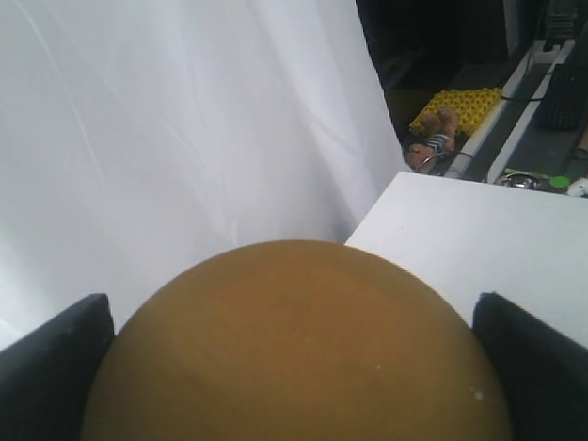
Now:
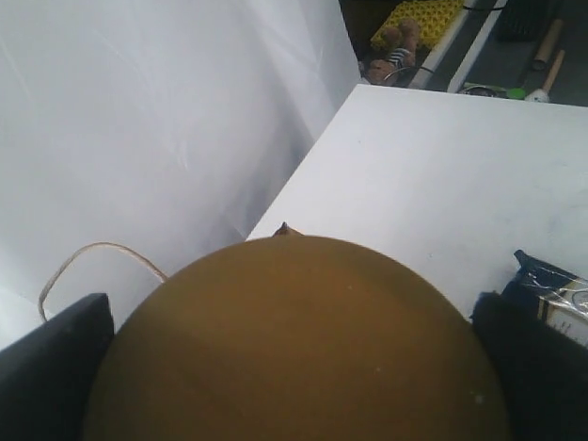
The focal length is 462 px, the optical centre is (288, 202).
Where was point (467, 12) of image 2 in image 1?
[505, 102]
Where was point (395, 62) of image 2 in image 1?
[434, 147]
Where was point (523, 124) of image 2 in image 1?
[571, 219]
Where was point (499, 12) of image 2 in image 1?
[537, 103]
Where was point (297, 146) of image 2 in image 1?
[340, 228]
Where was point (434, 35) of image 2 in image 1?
[472, 122]
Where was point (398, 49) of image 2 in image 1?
[437, 135]
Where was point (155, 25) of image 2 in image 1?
[217, 118]
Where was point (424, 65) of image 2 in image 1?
[463, 150]
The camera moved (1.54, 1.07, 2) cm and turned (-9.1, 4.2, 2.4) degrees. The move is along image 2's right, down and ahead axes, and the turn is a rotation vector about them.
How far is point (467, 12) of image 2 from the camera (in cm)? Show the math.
In image 1: (505, 102)
Lens distortion: small
With the camera's turn undone = (505, 102) rotated by (9.1, -4.2, -2.4) degrees = (469, 18)
Parallax in y = 18 - 12 = 6 px, too small to triangulate
Depth by eye ≈ 195.9 cm
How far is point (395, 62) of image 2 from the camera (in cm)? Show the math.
In image 1: (434, 147)
Lens distortion: small
With the camera's turn undone = (434, 147) rotated by (9.1, -4.2, -2.4) degrees = (398, 67)
Parallax in y = 67 - 62 = 5 px, too small to triangulate
Depth by eye ≈ 178.1 cm
